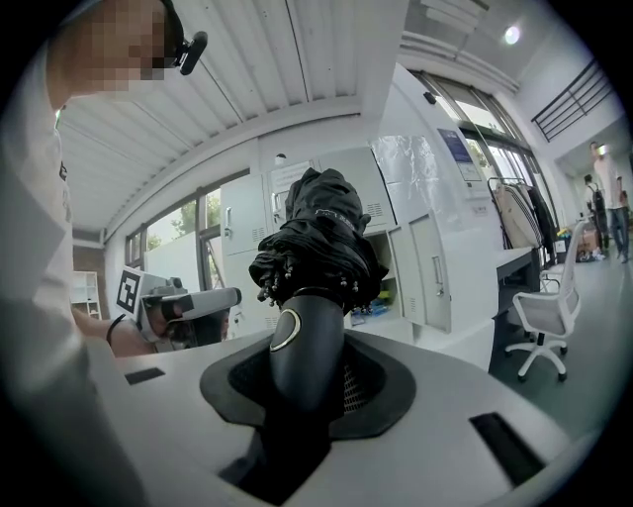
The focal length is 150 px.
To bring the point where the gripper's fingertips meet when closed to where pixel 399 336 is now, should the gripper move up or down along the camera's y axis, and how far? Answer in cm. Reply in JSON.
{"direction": "down", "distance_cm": 35.2}

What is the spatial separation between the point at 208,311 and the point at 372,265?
200mm

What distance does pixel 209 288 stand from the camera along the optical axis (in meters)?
1.509

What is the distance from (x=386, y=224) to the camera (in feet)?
2.192

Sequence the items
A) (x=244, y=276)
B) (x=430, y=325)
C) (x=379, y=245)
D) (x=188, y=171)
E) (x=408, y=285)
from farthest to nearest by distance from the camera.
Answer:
(x=188, y=171) > (x=379, y=245) > (x=244, y=276) > (x=408, y=285) > (x=430, y=325)

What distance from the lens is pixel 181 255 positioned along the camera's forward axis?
1594mm

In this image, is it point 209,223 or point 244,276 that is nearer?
point 244,276

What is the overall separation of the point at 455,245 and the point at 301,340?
101.2cm

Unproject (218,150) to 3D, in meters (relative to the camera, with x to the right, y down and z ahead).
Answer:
(-1.077, -1.123, 1.276)

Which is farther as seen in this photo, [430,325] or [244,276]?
[244,276]

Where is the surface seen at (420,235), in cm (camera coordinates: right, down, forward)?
(38.4, -6.3, 48.1)

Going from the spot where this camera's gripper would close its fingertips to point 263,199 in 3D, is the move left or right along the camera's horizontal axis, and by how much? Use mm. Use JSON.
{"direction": "left", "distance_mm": 274}

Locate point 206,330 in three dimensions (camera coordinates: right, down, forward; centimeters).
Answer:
(-16.9, 12.0, 18.4)

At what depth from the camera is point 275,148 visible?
1.285 metres

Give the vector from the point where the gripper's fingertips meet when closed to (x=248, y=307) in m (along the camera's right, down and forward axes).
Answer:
(-0.340, 0.231, 0.599)

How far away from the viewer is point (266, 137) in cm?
130.7

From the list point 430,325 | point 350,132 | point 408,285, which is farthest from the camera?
point 350,132

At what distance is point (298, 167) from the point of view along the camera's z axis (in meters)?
0.742

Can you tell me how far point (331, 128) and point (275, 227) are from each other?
1.285 meters

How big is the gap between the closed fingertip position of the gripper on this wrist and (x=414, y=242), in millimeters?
569

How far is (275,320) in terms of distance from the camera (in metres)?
0.686

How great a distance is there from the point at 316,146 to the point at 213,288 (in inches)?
75.54

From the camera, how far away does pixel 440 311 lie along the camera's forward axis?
41.1 cm

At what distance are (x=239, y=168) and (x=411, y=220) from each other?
1.839 m

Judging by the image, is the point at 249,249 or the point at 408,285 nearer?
the point at 408,285

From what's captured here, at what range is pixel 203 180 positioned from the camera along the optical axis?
150.8 cm

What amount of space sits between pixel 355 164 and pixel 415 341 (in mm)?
966
